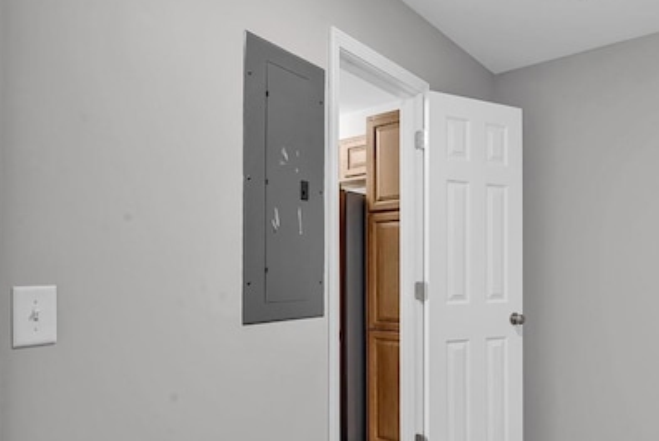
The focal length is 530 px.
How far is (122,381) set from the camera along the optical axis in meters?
1.35

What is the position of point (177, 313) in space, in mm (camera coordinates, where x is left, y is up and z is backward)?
(432, -269, -1502)

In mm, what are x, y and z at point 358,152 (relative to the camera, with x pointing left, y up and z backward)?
(-222, 495, -3961)

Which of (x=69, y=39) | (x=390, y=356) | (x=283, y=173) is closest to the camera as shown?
(x=69, y=39)

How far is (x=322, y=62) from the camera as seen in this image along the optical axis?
6.92ft

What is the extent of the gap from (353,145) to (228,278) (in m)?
2.49

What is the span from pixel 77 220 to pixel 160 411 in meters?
0.56

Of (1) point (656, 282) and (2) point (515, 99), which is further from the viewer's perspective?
(2) point (515, 99)

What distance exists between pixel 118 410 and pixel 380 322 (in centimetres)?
218

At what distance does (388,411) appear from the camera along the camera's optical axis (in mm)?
3238

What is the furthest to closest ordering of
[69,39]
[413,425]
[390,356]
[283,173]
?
[390,356] > [413,425] > [283,173] > [69,39]

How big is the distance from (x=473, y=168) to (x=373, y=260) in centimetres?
91

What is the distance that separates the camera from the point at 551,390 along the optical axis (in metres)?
3.16

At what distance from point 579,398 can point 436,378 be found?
3.56 ft

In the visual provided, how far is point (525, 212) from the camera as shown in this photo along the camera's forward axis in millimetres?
3384

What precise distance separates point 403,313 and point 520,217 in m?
0.93

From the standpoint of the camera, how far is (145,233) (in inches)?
56.8

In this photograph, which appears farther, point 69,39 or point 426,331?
point 426,331

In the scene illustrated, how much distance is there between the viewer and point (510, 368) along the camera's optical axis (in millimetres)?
2871

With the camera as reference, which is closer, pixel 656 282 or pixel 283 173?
pixel 283 173

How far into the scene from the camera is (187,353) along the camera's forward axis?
152cm

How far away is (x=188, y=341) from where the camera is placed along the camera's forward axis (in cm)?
152

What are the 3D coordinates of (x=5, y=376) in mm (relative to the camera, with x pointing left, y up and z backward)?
(690, -337, -1130)
